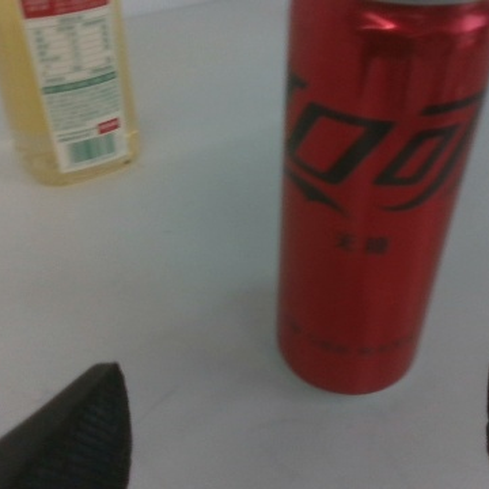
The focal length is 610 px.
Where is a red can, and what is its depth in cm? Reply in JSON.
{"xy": [390, 59], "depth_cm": 14.6}
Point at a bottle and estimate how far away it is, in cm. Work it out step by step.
Position in the image: (55, 38)
Endpoints: (2, 95), (127, 77)
Span in pixels = sqrt((127 - 2)^2 + (95 - 77)^2) = 126 px
True span ≈ 6.1 cm
Depth = focal length * true span / span in pixels = 610 * 6.1 / 126 = 29.5 cm
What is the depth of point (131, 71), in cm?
45.0
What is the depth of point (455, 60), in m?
0.15
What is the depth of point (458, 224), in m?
0.31
